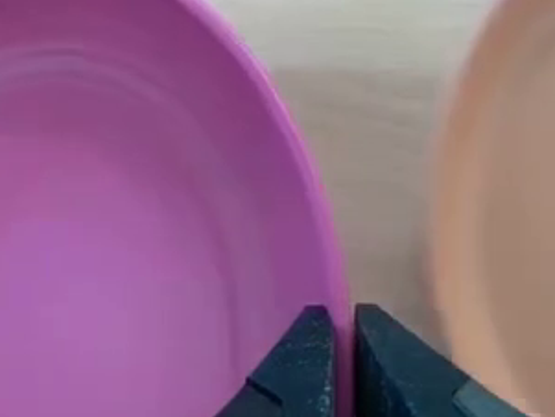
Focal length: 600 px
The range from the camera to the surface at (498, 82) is 15.0 centimetres.
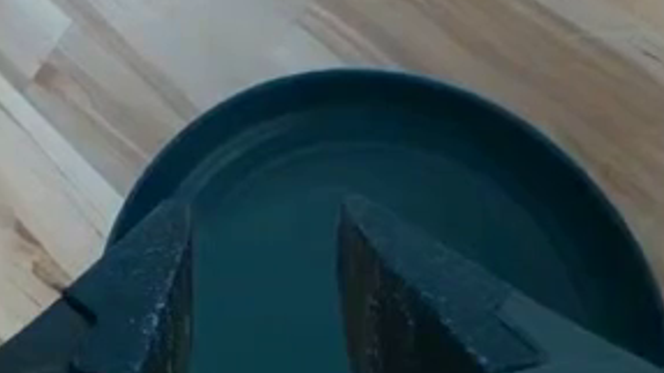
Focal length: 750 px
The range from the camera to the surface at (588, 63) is 27.9 centimetres.
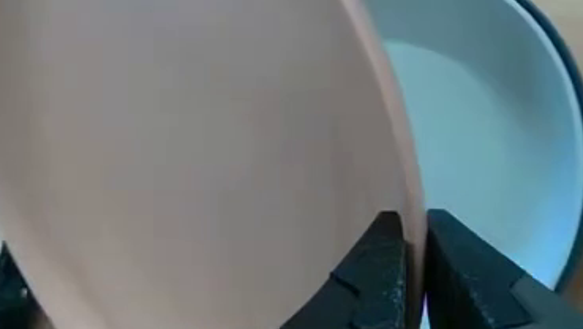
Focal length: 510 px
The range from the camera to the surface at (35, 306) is 70.0 centimetres.
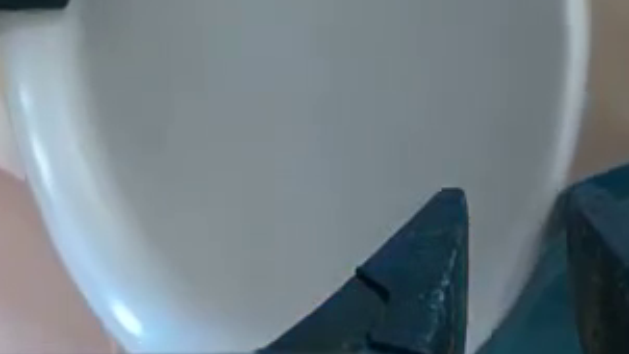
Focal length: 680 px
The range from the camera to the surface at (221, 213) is 20.4 centimetres.
